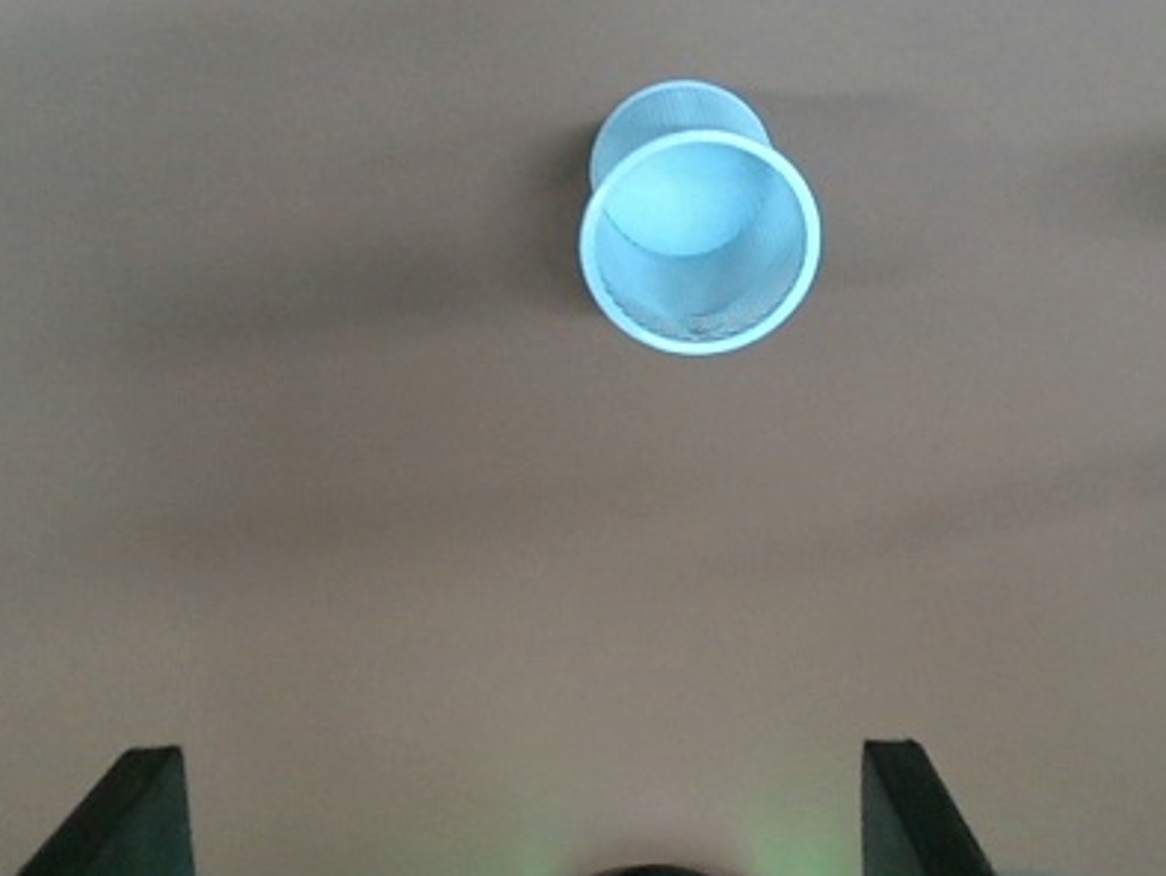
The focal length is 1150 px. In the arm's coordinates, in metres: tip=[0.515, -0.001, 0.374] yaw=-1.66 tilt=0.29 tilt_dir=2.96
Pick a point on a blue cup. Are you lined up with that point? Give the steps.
Blue cup: pixel (699, 223)
Spot straight below the gripper: (588, 144)
Gap right in the image ~ 0.050 m
Gap up in the image ~ -0.037 m
Image right, in the arm's axes = (cos(yaw), sin(yaw)) = (cos(-1.66), sin(-1.66)) = (-0.089, -0.996)
Image up, in the arm's axes = (-sin(yaw), cos(yaw)) = (0.996, -0.089)
Move = gap right * image right + gap up * image up = 0.050 * (-0.089, -0.996) + (-0.037) * (0.996, -0.089) = (-0.041, -0.047) m
Target = tip + move = (0.515, -0.001) + (-0.041, -0.047) = (0.474, -0.048) m
Distance to move = sqrt((-0.041)**2 + (-0.047)**2) = 0.062 m
Lined up (within 0.02 m)? 0.062 >= 0.02, so no
